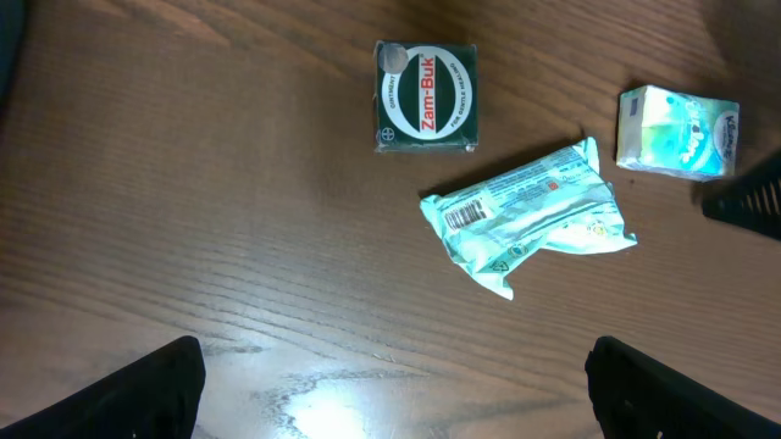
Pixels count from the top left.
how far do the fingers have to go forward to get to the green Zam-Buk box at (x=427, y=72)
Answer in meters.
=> 0.182 meters along the approach axis.
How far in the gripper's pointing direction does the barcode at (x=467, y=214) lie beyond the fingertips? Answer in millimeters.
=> 150 millimeters from the fingertips.
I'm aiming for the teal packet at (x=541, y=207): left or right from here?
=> Right, that's it.
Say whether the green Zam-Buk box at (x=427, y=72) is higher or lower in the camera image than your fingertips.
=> In the camera image, the green Zam-Buk box at (x=427, y=72) appears higher than the fingertips.
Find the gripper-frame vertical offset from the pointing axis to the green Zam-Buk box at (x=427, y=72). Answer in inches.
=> In gripper coordinates, the vertical correction needed to align with the green Zam-Buk box at (x=427, y=72) is 1.9 inches up.
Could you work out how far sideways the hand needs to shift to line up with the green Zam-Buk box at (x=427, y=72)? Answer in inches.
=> Roughly 0.8 inches right for the green Zam-Buk box at (x=427, y=72).
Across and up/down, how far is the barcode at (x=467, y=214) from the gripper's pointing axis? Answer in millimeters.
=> The sideways and vertical offset from the gripper's axis to the barcode at (x=467, y=214) is 46 millimeters right and 32 millimeters down.
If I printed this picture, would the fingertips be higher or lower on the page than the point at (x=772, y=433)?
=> In the picture, the fingertips appear higher than the point at (x=772, y=433).
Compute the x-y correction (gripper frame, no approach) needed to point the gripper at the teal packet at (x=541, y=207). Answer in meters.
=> The in-plane displacement from the gripper axis to the teal packet at (x=541, y=207) amounts to 0.090 meters right and 0.027 meters down.
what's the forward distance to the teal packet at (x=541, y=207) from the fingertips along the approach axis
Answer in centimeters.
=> The teal packet at (x=541, y=207) is 14.8 centimeters ahead.
